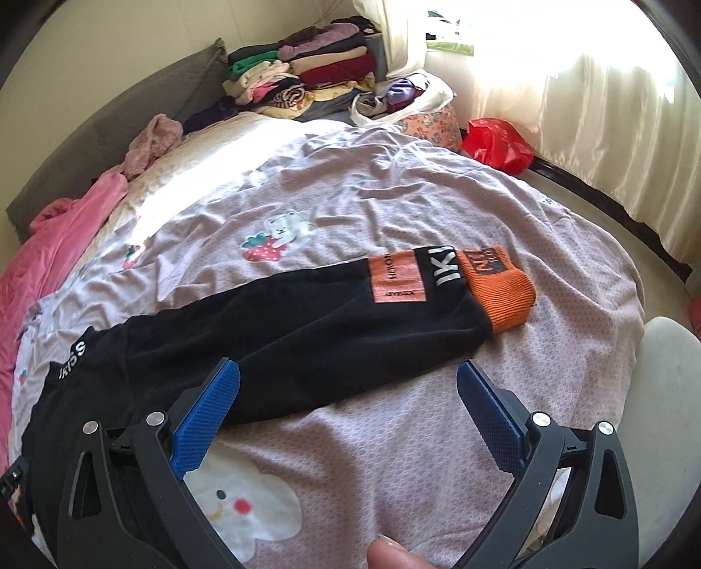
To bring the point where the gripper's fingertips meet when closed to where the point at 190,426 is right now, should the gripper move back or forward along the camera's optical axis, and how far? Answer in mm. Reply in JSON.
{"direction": "back", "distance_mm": 64}

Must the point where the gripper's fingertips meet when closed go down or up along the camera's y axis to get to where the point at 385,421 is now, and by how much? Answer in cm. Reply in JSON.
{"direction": "down", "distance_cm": 4.1}

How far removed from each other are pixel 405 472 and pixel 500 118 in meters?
1.597

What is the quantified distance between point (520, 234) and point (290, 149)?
17.27 inches

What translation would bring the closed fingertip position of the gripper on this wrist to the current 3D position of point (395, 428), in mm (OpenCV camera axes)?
(26, 44, 7)

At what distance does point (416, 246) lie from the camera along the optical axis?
0.814 ft

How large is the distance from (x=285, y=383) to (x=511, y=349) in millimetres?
157

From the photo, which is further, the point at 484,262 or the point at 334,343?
the point at 484,262

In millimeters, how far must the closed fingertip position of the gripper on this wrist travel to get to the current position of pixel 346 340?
53

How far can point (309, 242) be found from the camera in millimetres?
272

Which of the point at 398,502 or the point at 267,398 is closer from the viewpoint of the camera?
the point at 398,502

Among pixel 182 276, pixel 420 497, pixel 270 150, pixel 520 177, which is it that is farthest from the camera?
pixel 520 177

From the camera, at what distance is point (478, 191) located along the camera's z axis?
0.884ft

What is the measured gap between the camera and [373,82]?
4.406 ft

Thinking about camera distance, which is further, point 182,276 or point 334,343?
point 182,276

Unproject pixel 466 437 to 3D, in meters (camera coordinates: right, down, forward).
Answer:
(0.068, 0.086, 0.127)

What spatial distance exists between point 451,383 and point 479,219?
181 mm

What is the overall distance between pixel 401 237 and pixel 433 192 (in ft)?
0.285

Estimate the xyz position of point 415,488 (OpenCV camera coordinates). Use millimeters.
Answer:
(36, 107, 110)

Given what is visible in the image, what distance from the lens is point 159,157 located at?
3.737 ft

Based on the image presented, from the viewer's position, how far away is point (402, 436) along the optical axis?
0.443 ft

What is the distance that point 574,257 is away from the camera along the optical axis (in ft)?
0.612

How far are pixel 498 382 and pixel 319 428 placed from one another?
117mm

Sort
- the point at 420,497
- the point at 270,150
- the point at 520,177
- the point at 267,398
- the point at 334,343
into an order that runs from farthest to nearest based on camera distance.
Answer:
the point at 520,177 → the point at 270,150 → the point at 334,343 → the point at 267,398 → the point at 420,497

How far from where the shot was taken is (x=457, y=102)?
1179 millimetres

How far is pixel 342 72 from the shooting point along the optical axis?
49.05 inches

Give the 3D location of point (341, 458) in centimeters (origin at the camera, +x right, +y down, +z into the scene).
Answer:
(-0.4, 9.5, 12.9)
